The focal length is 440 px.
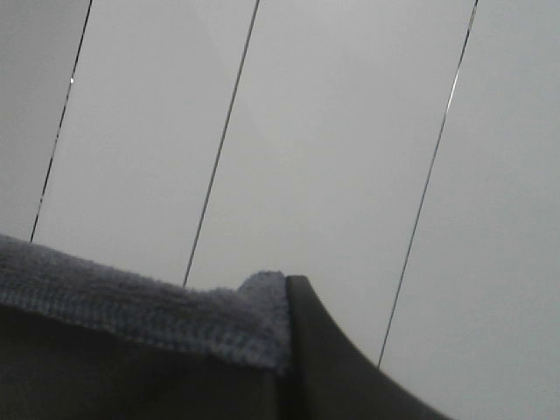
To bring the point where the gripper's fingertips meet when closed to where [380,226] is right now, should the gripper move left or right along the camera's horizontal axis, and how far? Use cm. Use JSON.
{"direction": "right", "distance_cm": 14.7}

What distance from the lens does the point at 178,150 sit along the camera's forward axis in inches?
25.49

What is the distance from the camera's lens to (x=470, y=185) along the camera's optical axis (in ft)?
2.109

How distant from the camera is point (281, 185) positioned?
647mm

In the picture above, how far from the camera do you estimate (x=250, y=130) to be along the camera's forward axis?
2.117 ft

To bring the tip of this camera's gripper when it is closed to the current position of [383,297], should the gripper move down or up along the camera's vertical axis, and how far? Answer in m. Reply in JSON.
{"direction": "down", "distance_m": 0.121}

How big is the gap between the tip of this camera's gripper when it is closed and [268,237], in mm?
532

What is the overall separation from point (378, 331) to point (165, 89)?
1.556 ft

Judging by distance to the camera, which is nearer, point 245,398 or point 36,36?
point 245,398

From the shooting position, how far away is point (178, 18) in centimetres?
63.9

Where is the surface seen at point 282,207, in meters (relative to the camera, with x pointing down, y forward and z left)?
(0.019, 0.649, -0.003)

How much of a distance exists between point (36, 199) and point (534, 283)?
2.447 feet

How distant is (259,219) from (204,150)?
130mm

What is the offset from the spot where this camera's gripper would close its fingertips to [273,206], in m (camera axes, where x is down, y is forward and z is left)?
(-0.013, 0.529, 0.010)

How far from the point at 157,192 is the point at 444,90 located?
0.443 metres

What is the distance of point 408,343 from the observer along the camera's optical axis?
0.656 meters

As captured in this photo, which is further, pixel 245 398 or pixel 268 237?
pixel 268 237

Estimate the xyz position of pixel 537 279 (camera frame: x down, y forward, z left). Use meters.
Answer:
(0.123, 0.645, -0.375)

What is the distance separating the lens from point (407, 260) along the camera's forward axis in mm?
649

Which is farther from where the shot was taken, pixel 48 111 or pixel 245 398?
pixel 48 111

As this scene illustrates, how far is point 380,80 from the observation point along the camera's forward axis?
63.5cm

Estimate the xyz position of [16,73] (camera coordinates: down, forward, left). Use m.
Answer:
(-0.180, 0.654, 0.391)

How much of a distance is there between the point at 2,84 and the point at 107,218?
0.252m

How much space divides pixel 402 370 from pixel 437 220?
0.756ft

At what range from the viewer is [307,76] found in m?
0.638
